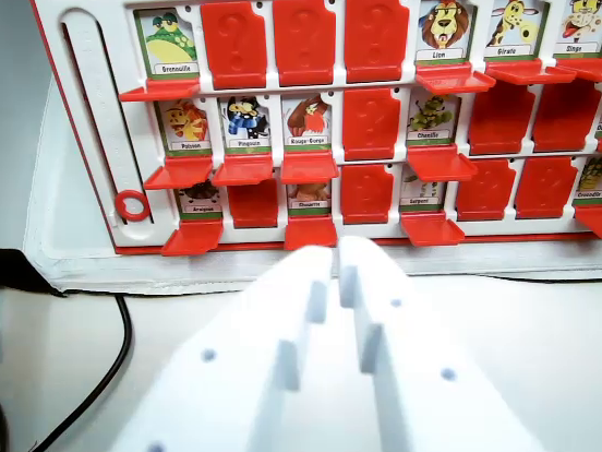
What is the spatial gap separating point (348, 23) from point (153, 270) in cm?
17.9

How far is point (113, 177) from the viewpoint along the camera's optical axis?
0.207 meters

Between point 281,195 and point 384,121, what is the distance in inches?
2.70

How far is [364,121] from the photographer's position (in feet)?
0.629

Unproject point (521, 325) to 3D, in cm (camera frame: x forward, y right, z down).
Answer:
(23.6, 13.4, 6.0)

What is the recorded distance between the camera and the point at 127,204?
0.215 metres

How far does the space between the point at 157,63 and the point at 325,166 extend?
0.313 ft

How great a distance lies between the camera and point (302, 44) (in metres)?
0.171

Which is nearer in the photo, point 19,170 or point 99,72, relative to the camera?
point 99,72

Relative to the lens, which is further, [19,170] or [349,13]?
[19,170]

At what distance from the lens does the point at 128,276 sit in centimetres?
23.7

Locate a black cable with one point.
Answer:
[110, 372]

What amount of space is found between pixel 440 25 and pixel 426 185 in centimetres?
8.3

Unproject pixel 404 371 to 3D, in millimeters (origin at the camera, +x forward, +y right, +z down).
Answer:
(62, 16, 23)

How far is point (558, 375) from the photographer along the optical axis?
0.747 ft

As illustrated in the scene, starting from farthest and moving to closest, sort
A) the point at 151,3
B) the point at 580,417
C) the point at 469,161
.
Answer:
the point at 580,417, the point at 469,161, the point at 151,3

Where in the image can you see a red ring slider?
(131, 204)

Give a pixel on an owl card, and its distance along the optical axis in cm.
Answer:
[309,195], 22.2 cm

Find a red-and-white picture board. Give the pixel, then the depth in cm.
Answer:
[85,126], 19.1 cm

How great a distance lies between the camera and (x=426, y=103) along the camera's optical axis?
19.4cm

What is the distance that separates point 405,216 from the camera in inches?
8.74
